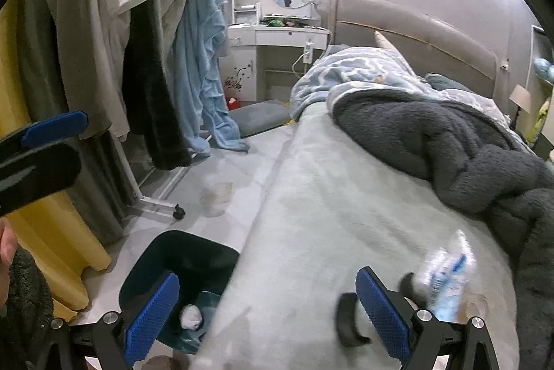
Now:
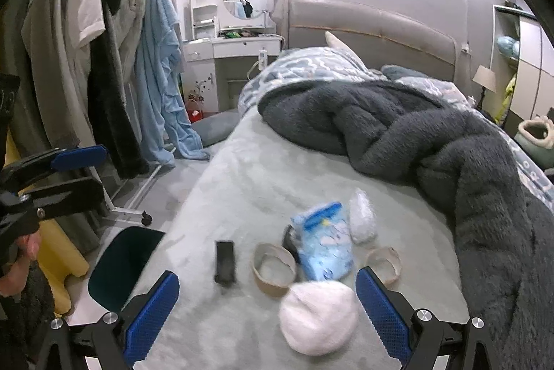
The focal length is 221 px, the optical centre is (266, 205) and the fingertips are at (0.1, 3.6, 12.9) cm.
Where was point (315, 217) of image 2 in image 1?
[450, 272]
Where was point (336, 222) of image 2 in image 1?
[459, 274]
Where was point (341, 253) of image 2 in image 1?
[453, 304]
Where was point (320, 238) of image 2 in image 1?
[446, 291]
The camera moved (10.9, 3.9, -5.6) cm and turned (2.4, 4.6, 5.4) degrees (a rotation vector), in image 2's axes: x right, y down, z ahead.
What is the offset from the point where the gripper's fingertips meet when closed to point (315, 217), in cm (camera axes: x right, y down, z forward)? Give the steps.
In image 1: (450, 272)
Lens distortion: too large to triangulate
Estimated depth ≈ 20.6 cm
Right of the camera = (x - centre x) × depth / focal length = (315 - 266) × 20.6 / 221 = 4.6 cm
Down from the camera = (y - centre y) × depth / focal length = (217 - 205) × 20.6 / 221 = 1.1 cm
Offset = (right, down, depth) - fingertips = (4.6, 1.1, 20.6) - (0.1, 3.6, 12.9) = (4.5, -2.5, 7.7) cm
If I closed now, would that point be between the fingertips? no
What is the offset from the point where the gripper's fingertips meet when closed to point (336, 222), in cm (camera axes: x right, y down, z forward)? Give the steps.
In image 1: (459, 274)
Lens distortion: too large to triangulate
Estimated depth ≈ 21.2 cm
Right of the camera ≈ 7.0 cm
Down from the camera ≈ 1.7 cm
Offset = (right, down, depth) - fingertips = (7.0, 1.7, 21.2) - (0.1, 3.6, 12.9) = (6.9, -1.9, 8.3) cm
If I closed now, would that point be between the fingertips? no
